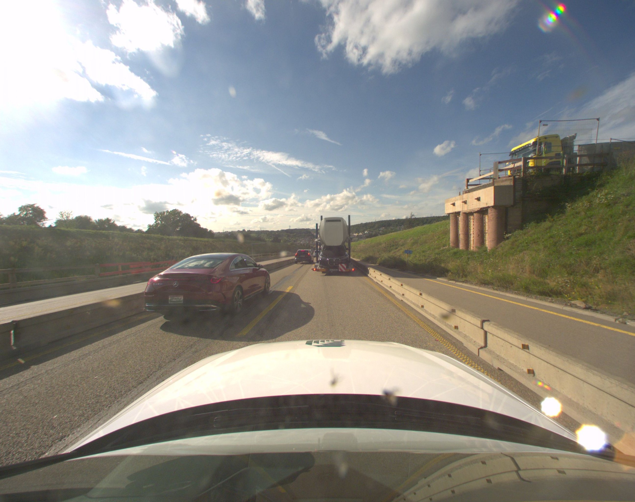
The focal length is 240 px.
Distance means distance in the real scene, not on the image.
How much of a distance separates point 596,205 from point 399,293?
1265 centimetres

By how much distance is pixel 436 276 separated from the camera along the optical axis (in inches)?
484

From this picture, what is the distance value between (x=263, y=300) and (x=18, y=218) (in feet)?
234

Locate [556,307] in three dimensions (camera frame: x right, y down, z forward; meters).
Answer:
(5.85, 1.42, 5.94)

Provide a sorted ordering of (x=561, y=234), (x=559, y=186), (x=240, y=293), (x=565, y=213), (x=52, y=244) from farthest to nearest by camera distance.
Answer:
(x=52, y=244), (x=559, y=186), (x=565, y=213), (x=561, y=234), (x=240, y=293)

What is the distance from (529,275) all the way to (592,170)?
12.7 metres

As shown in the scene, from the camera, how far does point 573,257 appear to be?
8926 mm

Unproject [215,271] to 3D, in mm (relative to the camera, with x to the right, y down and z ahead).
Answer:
(-2244, 464, 5011)

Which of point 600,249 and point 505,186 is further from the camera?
point 505,186

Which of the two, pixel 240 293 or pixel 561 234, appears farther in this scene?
pixel 561 234

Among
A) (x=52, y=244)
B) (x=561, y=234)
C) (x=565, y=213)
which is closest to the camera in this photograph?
(x=561, y=234)

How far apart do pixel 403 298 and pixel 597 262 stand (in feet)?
25.4

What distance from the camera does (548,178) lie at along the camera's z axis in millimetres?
14508

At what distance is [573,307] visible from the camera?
18.4 feet

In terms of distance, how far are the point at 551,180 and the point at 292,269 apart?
1804cm

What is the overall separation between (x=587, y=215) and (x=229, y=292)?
16.5m

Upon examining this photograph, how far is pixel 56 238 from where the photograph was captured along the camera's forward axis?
142 feet

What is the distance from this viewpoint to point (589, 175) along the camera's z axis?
14.4m

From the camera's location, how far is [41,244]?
39058mm

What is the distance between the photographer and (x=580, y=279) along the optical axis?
25.1ft

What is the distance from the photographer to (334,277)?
13023mm

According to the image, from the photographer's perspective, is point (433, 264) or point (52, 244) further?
point (52, 244)

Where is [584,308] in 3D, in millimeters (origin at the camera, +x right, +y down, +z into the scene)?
(6264, 1386, 5663)
